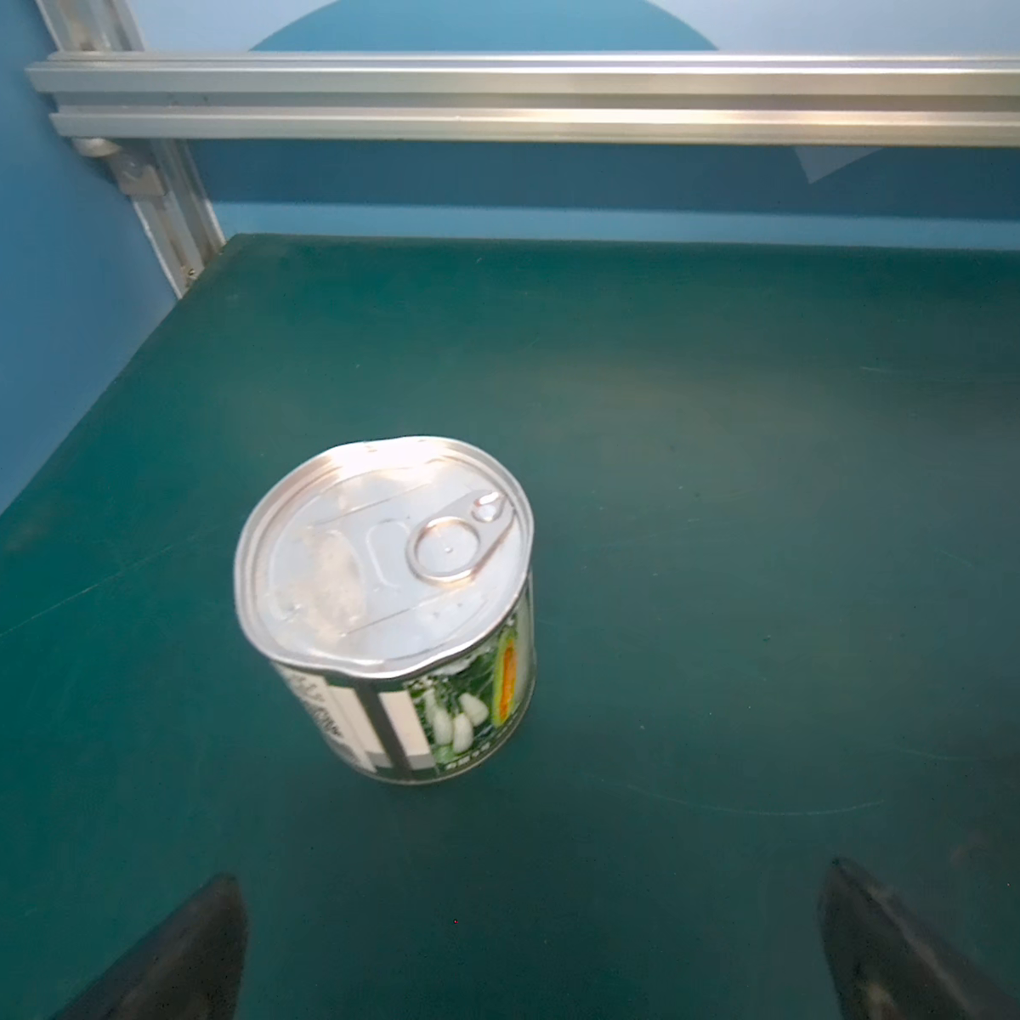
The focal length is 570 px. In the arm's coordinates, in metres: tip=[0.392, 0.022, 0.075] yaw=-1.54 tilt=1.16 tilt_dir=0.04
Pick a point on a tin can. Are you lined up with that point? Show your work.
Tin can: pixel (383, 603)
Going straight down, the gripper lands at: (524, 961)
Offset right in the picture ≈ -0.031 m
Offset up in the picture ≈ 0.057 m
Picture right, in the arm's axes = (cos(yaw), sin(yaw)) = (cos(-1.54), sin(-1.54)) = (0.031, -1.000)
Picture up, in the arm's axes = (-sin(yaw), cos(yaw)) = (1.000, 0.031)
Move = offset right × picture right + offset up × picture up = -0.031 × (0.031, -1.000) + 0.057 × (1.000, 0.031) = (0.056, 0.033) m
New position = tip + move = (0.392, 0.022) + (0.056, 0.033) = (0.448, 0.055) m
Distance to move = √(0.056² + 0.033²) = 0.065 m
Lined up (within 0.02 m)? 0.065 ≥ 0.02, so no
